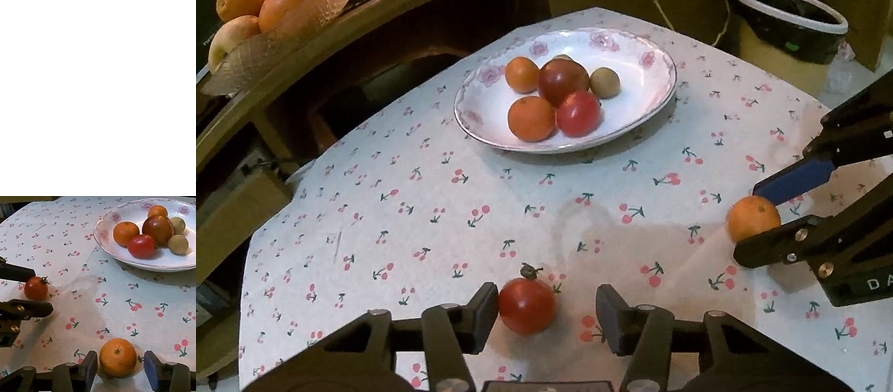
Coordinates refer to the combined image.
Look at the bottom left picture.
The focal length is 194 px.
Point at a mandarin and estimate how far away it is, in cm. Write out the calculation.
Position in the image: (118, 357)
Edge pixels: (118, 337), (118, 377)
Size in the image = 377 - 337 = 40 px
Real size ≈ 3.0 cm
Depth = focal length · real size / size in the image = 194 · 3.0 / 40 = 14.6 cm
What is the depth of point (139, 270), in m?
0.23
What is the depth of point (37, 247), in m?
0.29
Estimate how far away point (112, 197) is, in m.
0.38
